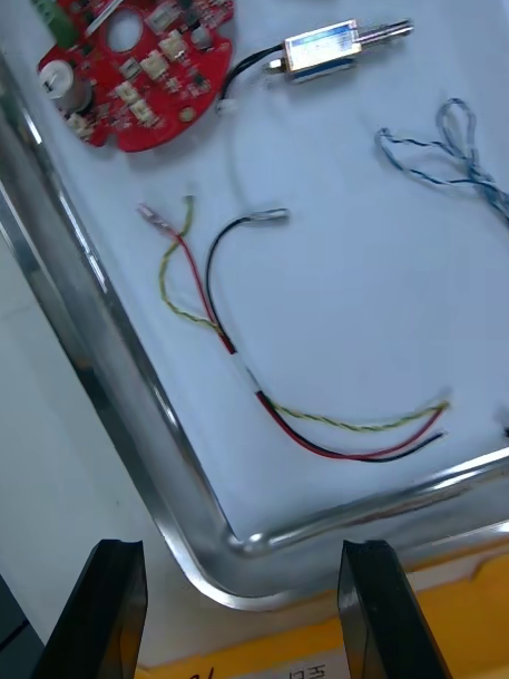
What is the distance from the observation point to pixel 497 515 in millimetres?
204

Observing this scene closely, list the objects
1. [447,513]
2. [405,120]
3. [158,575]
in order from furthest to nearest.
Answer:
1. [158,575]
2. [447,513]
3. [405,120]

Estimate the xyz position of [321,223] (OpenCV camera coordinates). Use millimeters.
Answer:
(31, -54, 206)

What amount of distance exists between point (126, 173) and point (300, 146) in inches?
3.28

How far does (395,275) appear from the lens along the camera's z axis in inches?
8.18

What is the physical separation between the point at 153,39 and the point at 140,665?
350 millimetres

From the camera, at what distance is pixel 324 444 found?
9.02 inches

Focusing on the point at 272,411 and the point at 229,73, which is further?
the point at 272,411

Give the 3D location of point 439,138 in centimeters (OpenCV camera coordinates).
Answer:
(8.1, -8.8, 19.4)

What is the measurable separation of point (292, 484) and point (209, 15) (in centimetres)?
22.3

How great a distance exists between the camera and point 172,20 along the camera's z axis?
0.605ft

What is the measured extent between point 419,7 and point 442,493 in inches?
8.73

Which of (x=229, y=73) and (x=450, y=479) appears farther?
(x=450, y=479)

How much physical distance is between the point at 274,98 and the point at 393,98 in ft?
0.17

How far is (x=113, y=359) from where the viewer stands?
214 millimetres

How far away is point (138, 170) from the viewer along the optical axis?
20.9 cm

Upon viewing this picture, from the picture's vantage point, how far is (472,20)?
0.18 m

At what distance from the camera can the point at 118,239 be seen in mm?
216

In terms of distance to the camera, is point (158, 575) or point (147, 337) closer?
point (147, 337)

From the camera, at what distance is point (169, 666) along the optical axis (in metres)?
0.27

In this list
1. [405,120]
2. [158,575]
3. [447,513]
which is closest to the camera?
[405,120]

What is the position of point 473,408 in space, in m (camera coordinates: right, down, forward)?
(0.108, 0.034, 0.217)
